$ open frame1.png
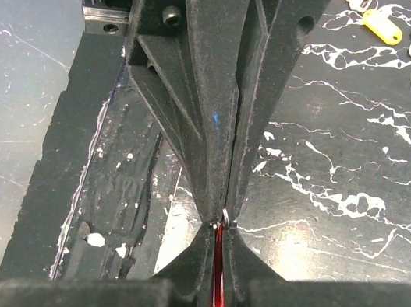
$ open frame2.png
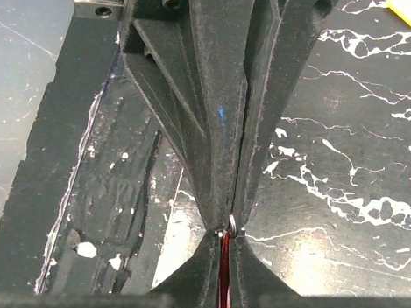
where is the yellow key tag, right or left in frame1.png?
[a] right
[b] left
a

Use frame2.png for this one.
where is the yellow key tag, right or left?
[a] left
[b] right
b

